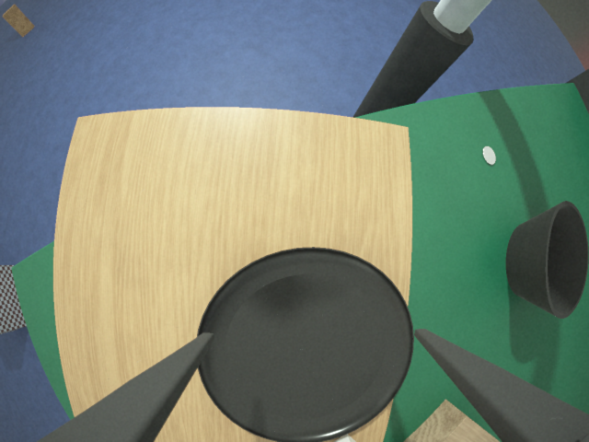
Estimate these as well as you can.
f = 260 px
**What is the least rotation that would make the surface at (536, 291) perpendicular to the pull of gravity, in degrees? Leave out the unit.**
76

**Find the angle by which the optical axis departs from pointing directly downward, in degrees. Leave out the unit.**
7

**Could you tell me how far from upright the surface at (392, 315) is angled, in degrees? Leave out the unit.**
68

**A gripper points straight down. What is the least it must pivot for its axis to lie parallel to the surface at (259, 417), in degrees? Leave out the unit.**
69

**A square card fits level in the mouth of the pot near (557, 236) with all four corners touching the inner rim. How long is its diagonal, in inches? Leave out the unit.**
4.6

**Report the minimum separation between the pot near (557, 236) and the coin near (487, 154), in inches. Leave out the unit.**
3.1

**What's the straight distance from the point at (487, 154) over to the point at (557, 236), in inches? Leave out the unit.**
5.8

